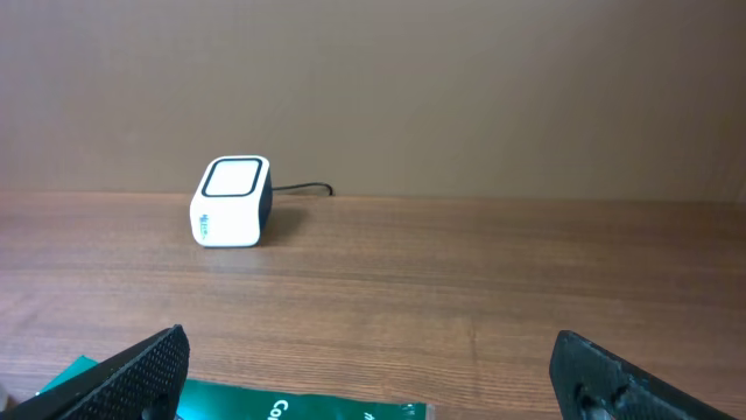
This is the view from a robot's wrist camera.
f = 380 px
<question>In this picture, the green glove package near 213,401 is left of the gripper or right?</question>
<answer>left</answer>
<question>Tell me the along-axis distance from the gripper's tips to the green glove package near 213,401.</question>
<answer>roughly 122 mm</answer>
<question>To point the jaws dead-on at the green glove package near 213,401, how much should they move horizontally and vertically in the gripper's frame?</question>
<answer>left 117 mm; down 176 mm</answer>
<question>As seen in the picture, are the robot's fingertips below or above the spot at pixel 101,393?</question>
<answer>above</answer>
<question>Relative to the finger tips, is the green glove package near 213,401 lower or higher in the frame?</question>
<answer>lower</answer>
